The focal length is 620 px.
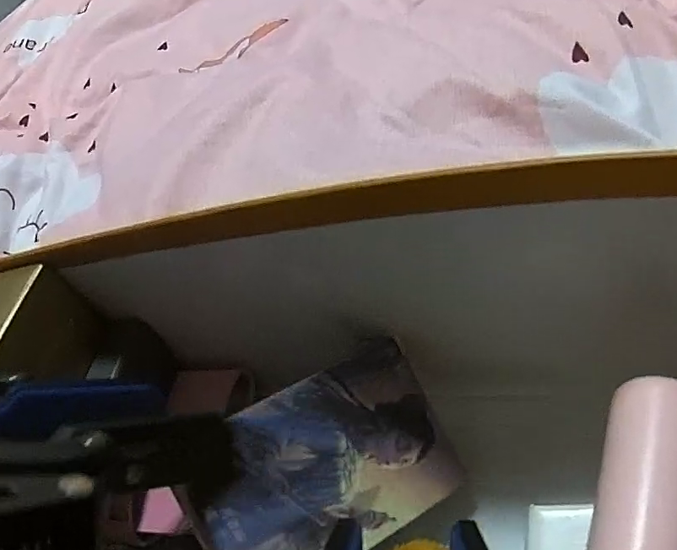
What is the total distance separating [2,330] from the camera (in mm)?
202

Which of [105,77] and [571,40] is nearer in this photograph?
[571,40]

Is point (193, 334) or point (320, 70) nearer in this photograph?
point (193, 334)

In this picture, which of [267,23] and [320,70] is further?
[267,23]

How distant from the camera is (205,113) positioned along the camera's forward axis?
369 millimetres

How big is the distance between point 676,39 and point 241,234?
1.005 ft

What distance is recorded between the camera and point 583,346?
198 mm

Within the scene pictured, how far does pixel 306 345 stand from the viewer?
236 millimetres

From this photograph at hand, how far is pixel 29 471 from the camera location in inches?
4.51

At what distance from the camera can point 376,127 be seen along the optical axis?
0.333m

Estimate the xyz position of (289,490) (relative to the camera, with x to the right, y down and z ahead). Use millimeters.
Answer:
(-16, 65, 186)

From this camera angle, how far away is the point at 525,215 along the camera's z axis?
0.154 metres

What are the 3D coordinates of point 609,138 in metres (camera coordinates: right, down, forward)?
(0.131, -0.071, 0.289)

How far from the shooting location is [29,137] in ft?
1.735

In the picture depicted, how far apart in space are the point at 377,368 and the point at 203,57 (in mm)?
438

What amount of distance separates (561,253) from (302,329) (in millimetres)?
100

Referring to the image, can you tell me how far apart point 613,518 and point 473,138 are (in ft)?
0.720

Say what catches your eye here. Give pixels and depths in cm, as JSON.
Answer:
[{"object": "pink bedspread", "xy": [416, 28], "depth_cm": 38.8}, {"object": "pink cylinder", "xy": [649, 476], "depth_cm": 14.0}, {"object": "illustrated picture card", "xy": [331, 458], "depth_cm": 19.1}]
